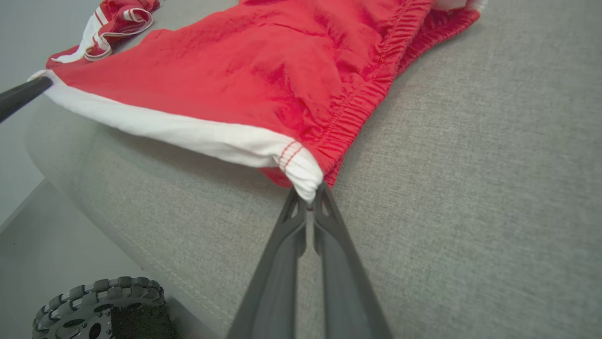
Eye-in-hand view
depth of the garment near [244, 76]
(in millimetres) 180
depth of the surface at [110, 47]
(in millimetres) 354
depth of the surface at [512, 29]
(in millimetres) 147
depth of the surface at [406, 23]
(in millimetres) 145
